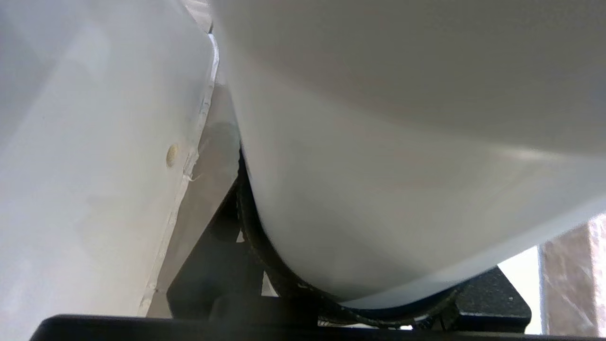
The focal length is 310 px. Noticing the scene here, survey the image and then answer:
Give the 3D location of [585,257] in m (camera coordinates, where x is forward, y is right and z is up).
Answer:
(0.229, 0.215, -0.069)

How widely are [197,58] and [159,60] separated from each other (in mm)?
55

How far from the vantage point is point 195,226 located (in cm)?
23.5

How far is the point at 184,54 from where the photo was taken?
0.256 meters

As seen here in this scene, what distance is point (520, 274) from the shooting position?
0.244 m

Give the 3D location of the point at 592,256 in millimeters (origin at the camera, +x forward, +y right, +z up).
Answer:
(227, 218, -67)

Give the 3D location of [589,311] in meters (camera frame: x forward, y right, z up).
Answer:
(0.219, 0.208, -0.105)

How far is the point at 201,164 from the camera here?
0.263 m

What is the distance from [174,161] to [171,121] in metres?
0.031

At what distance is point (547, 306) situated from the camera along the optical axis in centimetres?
23.9

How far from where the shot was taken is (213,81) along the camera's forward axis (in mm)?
297

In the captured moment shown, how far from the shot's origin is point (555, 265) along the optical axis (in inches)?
9.65

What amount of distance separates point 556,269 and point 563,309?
0.095 feet

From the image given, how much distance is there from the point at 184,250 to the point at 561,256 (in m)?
0.298

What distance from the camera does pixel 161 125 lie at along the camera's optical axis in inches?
8.96

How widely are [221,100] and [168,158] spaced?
8.3cm

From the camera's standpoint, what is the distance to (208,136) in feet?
0.907

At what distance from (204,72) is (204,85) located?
0.012 meters
